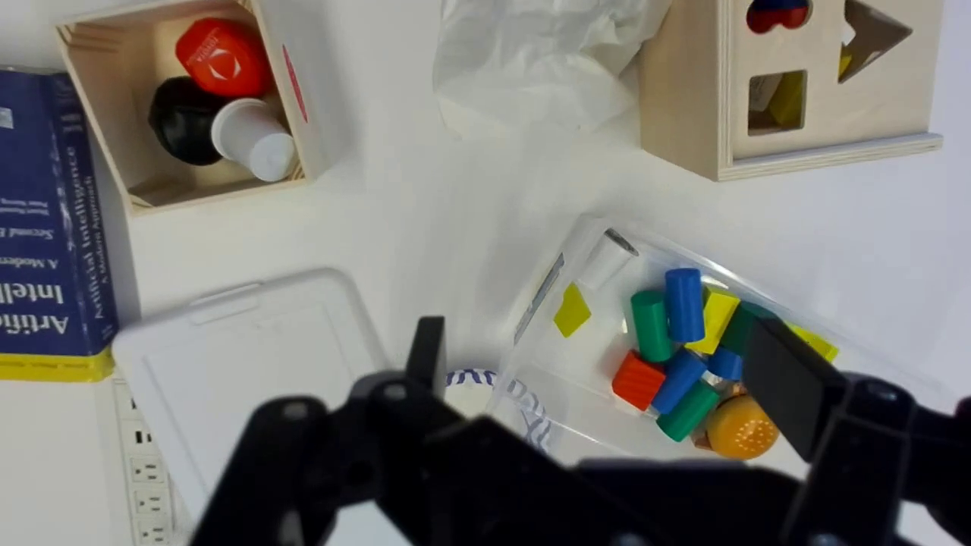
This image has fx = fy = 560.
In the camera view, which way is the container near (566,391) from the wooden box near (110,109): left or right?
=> Right
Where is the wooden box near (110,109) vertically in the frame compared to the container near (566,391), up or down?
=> Up
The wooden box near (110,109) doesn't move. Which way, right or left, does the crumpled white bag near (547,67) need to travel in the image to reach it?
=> Left
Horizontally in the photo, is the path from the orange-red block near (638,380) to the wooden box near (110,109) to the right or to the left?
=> Left
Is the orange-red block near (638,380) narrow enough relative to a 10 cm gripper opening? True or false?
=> True
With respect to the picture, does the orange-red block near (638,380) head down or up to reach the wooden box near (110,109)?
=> Up
